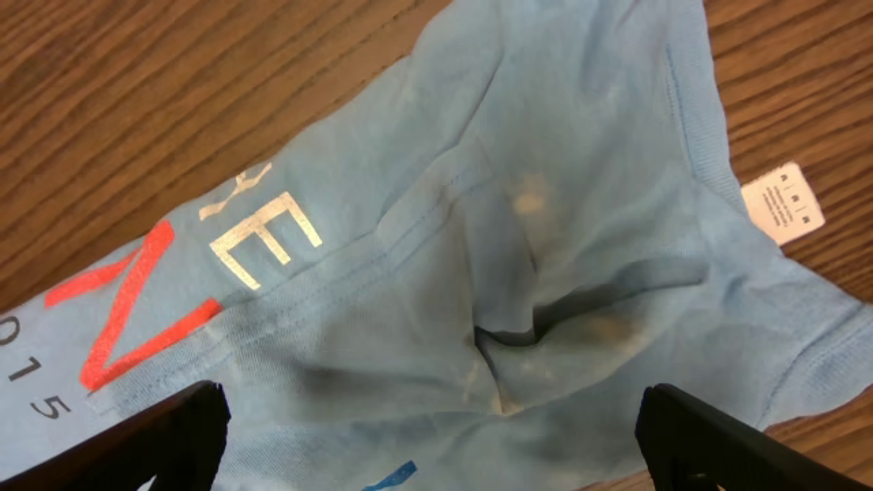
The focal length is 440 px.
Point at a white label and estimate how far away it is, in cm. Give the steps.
Location: (783, 206)
Edge pixels: (766, 174), (797, 237)
Apparent size = √((797 − 766)² + (237 − 174)²) = 70 px
Actual size ≈ 2.6 cm
Depth = focal length × actual size / apparent size = 440 × 2.6 / 70 = 16.3 cm
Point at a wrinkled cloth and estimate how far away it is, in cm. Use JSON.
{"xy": [538, 270], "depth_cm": 16.0}
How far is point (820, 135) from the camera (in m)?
0.159
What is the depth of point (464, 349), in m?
0.156
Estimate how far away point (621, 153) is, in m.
0.150
